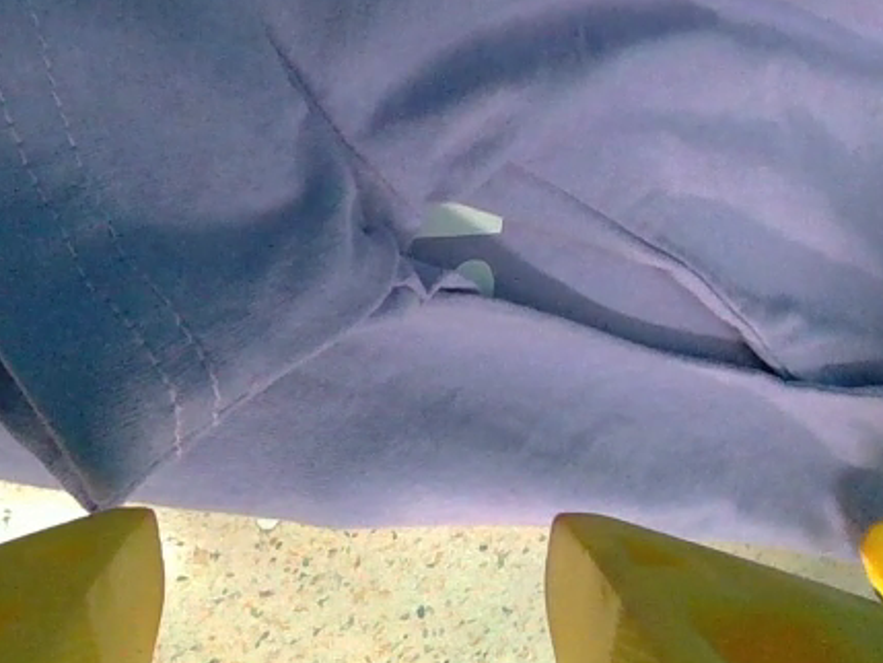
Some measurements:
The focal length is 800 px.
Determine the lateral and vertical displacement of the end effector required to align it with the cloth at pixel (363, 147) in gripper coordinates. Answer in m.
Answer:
Go 0.001 m to the right and 0.023 m up.
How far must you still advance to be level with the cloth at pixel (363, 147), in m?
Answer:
Close to 0.076 m.
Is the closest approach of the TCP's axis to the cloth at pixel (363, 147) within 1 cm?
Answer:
no
